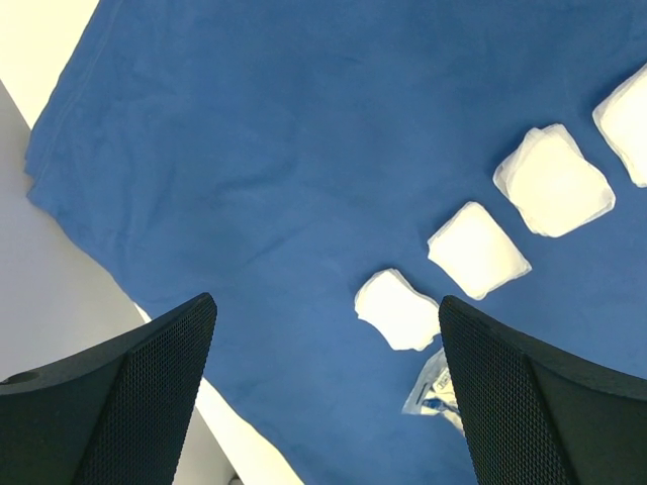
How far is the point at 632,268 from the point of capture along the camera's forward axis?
0.281 m

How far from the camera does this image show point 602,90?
24.6 cm

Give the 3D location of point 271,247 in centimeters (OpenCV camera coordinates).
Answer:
(-5.4, 0.2, 36.6)

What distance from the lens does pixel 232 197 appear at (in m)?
0.357

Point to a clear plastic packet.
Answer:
[437,389]

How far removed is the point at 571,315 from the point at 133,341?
320 millimetres

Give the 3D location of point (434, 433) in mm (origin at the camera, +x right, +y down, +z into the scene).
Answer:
(105, 190, 395)

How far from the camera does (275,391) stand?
1.434ft

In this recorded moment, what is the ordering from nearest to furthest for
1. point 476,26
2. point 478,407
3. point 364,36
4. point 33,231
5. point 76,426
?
point 76,426
point 478,407
point 476,26
point 364,36
point 33,231

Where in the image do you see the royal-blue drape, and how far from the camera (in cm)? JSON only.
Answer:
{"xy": [253, 152], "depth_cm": 33.3}

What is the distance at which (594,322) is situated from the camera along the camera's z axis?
30.4cm

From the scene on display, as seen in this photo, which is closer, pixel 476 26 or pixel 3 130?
pixel 476 26

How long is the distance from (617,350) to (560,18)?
24.7cm

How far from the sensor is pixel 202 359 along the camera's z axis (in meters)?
0.134

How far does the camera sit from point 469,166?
0.288 m

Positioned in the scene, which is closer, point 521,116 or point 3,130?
point 521,116

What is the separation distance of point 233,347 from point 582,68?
39.2 centimetres

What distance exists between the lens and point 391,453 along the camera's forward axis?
423mm
